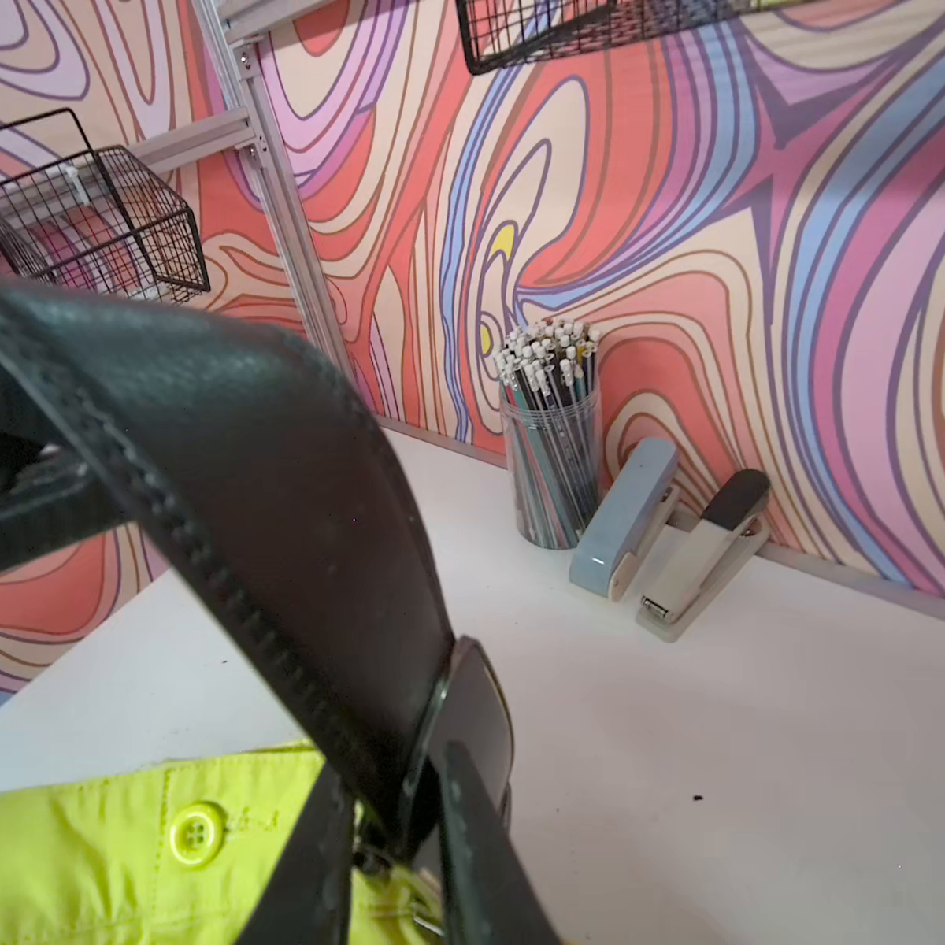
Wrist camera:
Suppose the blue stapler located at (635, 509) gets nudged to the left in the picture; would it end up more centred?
yes

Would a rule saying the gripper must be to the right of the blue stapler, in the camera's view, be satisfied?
no

